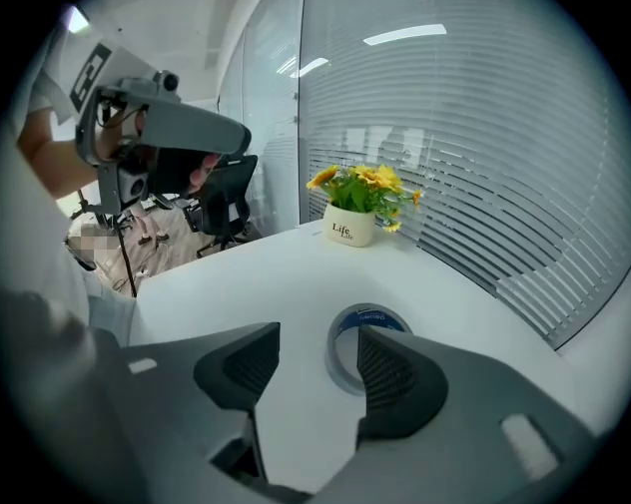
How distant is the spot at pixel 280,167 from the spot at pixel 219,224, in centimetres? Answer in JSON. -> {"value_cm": 72.9}
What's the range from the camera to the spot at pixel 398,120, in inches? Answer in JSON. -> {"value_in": 10.7}
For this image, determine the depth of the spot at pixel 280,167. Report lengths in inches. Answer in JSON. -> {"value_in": 32.6}
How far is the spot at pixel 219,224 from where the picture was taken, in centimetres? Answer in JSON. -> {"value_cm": 114.0}
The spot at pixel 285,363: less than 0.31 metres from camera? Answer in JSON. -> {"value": true}
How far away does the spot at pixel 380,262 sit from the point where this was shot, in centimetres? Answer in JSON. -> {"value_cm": 29.0}
